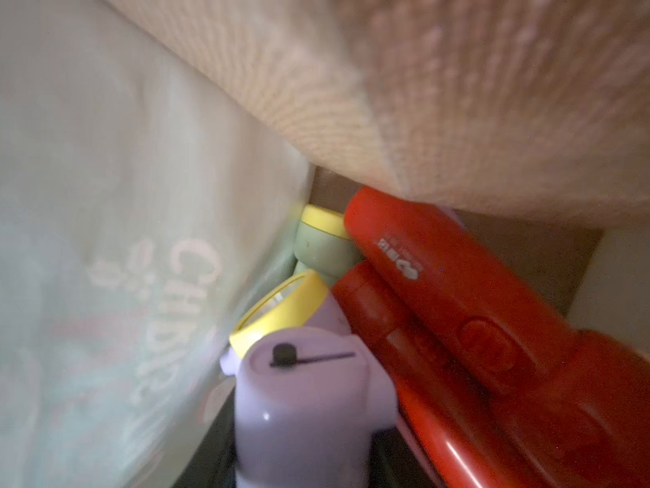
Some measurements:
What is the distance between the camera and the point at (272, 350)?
7.3cm
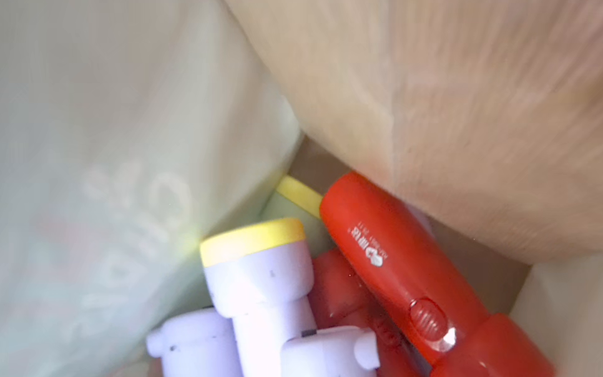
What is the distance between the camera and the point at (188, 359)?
18.6cm
